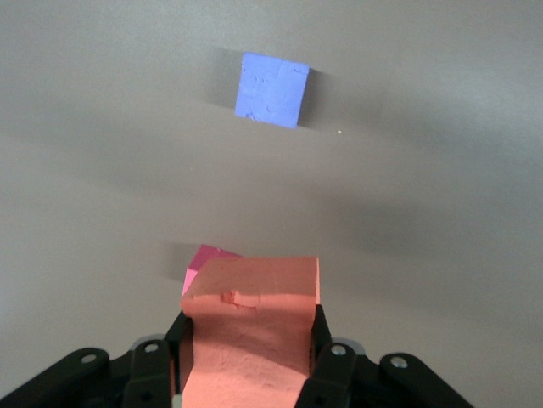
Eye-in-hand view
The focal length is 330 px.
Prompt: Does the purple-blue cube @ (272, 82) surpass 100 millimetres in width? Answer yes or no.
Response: no

